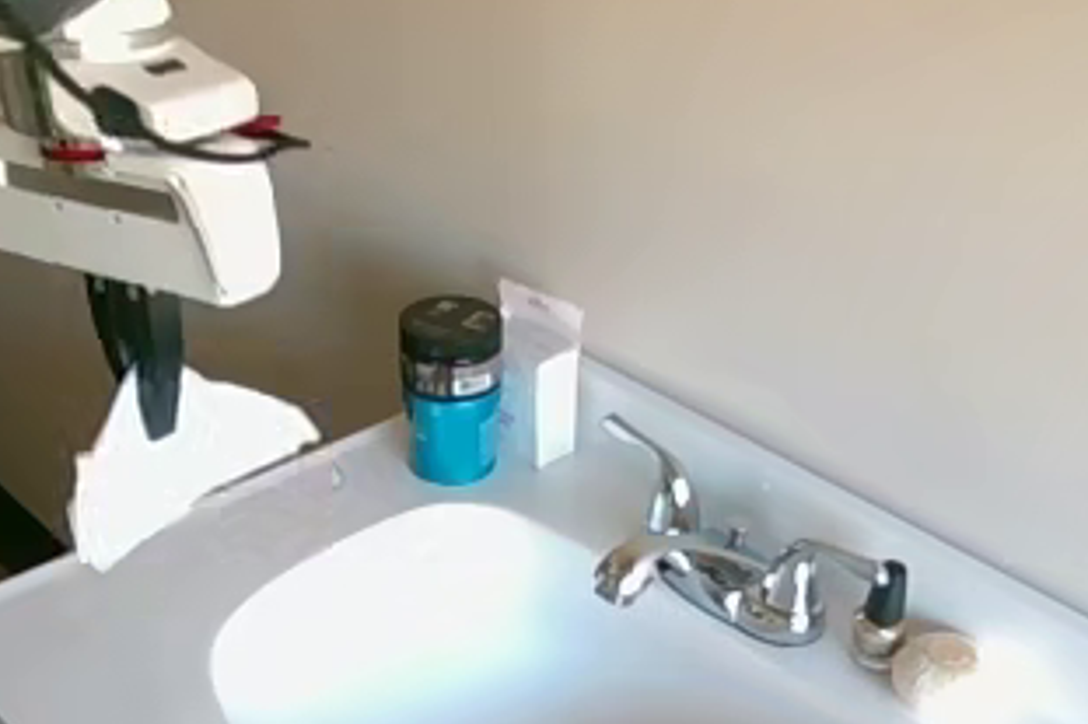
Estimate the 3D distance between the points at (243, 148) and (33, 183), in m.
0.14
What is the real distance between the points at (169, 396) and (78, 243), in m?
0.10
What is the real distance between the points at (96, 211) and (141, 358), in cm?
8.2
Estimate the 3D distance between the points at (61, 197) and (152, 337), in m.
0.08
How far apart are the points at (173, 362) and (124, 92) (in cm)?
16.4
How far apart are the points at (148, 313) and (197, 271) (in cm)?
6.7
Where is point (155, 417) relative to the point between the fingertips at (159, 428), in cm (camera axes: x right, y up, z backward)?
0.3, 0.5, 1.7
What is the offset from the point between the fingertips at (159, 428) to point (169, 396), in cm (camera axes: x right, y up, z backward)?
1.0, 1.7, 1.5
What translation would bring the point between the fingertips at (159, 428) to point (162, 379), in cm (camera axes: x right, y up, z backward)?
0.9, 2.5, 2.5
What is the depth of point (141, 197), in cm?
68.0
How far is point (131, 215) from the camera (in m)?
0.69
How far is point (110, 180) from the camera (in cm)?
68.9
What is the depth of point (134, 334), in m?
0.74
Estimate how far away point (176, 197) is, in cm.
66.0
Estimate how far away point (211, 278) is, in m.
0.67
